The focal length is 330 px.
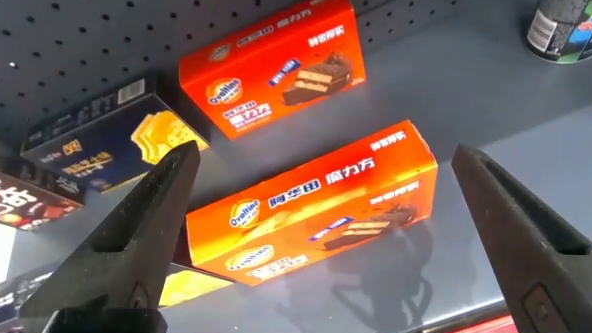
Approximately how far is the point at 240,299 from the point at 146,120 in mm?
204

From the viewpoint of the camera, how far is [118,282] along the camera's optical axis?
2.73 inches

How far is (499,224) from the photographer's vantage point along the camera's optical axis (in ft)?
0.313

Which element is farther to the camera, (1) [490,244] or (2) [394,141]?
(2) [394,141]

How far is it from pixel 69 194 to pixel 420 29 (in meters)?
0.472

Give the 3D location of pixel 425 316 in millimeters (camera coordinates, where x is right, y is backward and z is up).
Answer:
(103, -255, -119)

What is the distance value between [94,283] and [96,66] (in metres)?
0.321

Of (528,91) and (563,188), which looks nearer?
(563,188)

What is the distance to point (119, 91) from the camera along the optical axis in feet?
1.099

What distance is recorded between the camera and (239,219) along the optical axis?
8.81 inches

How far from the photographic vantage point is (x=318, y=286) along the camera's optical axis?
0.289 m

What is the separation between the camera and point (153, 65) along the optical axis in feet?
1.115

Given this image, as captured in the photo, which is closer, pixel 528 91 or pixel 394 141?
pixel 394 141

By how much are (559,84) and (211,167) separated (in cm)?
36.9

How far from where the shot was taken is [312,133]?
0.365 m

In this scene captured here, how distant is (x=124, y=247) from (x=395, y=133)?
186mm

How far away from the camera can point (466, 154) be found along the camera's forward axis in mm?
115

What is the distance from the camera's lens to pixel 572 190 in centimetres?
26.3

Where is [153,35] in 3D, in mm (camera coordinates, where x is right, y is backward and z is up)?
(-135, -313, 124)

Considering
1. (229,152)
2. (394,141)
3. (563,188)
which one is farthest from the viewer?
(229,152)

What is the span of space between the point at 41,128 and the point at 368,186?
348 mm

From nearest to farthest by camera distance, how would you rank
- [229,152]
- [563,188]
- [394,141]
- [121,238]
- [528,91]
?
1. [121,238]
2. [394,141]
3. [563,188]
4. [528,91]
5. [229,152]

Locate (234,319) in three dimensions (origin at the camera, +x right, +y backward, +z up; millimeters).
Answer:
(-56, -299, -141)
